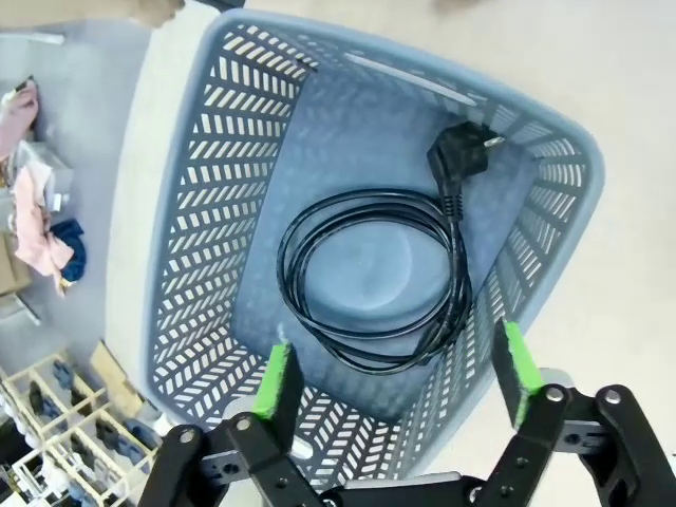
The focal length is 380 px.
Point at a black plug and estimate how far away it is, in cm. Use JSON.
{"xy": [458, 152], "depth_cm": 24.2}
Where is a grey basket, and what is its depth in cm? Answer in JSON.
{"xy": [257, 63], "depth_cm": 23.4}
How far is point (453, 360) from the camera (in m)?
0.272
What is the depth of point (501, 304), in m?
0.215
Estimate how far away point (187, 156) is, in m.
0.226
